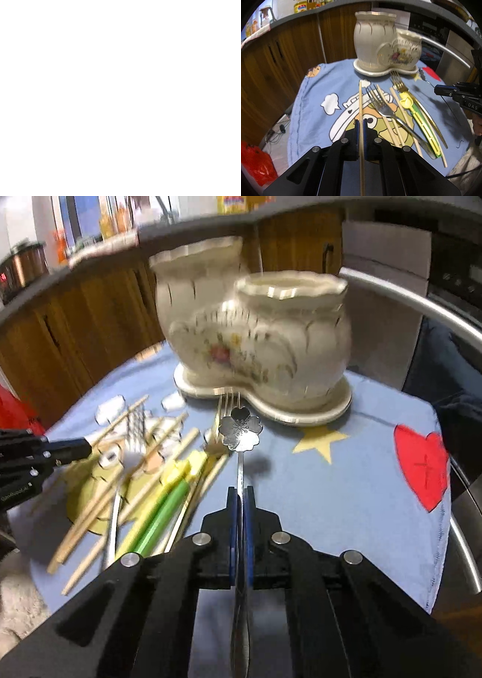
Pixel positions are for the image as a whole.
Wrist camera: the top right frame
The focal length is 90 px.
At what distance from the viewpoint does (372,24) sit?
0.122 m

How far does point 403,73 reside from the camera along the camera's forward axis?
21.5 cm

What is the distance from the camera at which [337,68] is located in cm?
23.5

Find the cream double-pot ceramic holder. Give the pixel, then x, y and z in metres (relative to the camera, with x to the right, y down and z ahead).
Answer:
[376,45], at (0.027, -0.098, 0.147)

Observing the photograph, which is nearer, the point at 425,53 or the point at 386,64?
the point at 386,64

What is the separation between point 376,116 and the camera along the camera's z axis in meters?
0.157

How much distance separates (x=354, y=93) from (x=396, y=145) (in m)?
0.127

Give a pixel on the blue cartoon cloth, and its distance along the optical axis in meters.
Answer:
(313,96), 0.177 meters

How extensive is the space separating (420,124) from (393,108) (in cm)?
6.1

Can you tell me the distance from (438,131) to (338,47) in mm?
739

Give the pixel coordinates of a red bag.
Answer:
(256, 163)

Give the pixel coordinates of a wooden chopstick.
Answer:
[360,102]

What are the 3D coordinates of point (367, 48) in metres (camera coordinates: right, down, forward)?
(0.011, -0.097, 0.158)

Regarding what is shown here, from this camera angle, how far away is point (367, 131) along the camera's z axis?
0.094m

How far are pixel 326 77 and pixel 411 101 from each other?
0.198 metres

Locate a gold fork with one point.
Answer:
(397, 82)

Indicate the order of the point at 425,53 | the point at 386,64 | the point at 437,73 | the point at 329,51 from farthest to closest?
the point at 329,51, the point at 425,53, the point at 437,73, the point at 386,64

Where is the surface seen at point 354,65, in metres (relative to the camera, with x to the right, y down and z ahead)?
(-0.017, -0.082, 0.216)

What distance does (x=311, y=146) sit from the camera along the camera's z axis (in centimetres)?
11.5

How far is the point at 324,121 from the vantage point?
0.145 metres

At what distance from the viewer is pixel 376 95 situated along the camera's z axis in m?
0.186

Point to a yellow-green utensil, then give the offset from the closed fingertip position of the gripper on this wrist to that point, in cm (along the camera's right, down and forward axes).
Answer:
(418,116), offset (10.5, -0.4, 1.4)

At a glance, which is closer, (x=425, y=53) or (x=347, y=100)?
(x=347, y=100)
